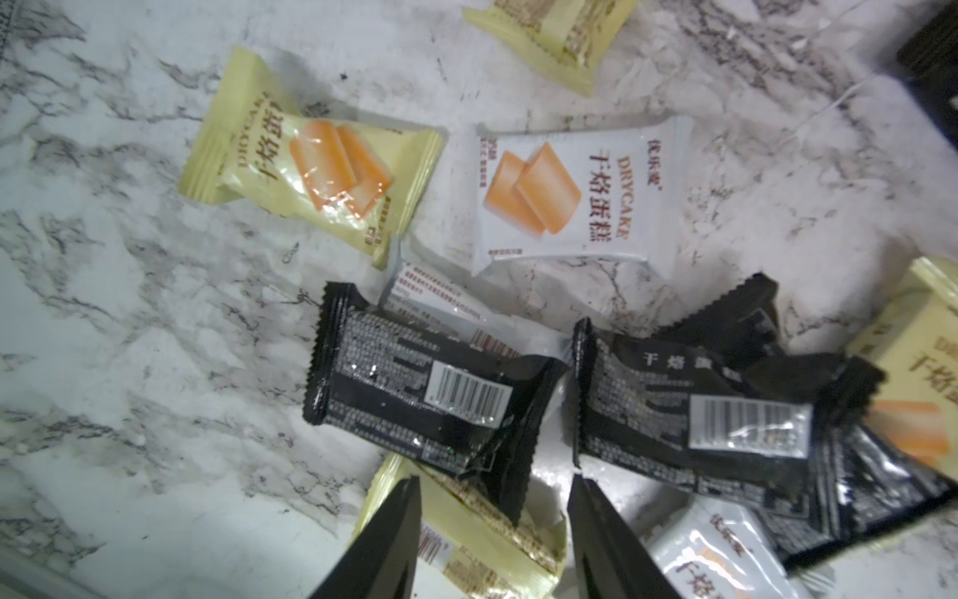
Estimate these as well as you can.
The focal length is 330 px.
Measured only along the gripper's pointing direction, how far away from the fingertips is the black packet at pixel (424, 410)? 2.3 centimetres
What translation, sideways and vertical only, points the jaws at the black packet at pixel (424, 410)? left: 2.2 centimetres, up: 0.8 centimetres
